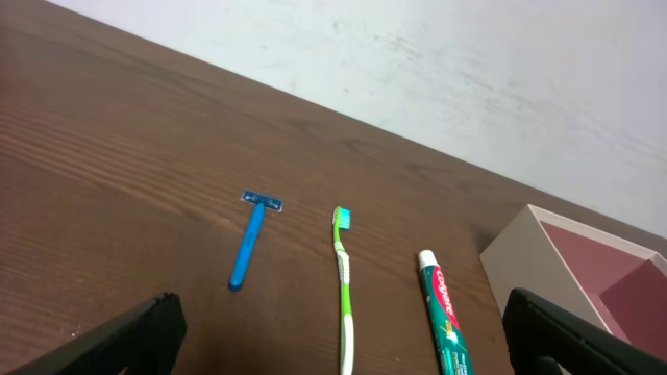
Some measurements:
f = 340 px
Q: Could you estimate how far the toothbrush located at x=341, y=214 is from the fingertips of the gripper?
A: 28.1 cm.
Q: Could you estimate how far the blue razor is from the fingertips of the gripper?
A: 27.4 cm.
Q: Could you estimate how far the green toothpaste tube is from the fingertips of the gripper?
A: 24.0 cm.
